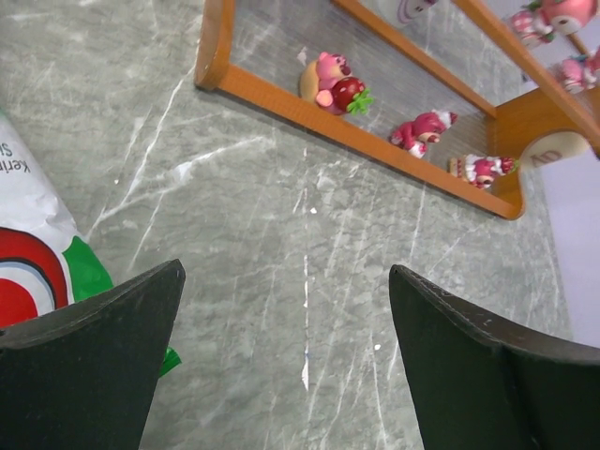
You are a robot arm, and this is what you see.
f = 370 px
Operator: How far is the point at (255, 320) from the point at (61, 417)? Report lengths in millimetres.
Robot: 204mm
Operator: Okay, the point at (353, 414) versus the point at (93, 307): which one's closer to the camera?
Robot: The point at (93, 307)
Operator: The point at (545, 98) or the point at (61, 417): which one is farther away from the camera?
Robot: The point at (545, 98)
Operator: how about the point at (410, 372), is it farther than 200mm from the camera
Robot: No
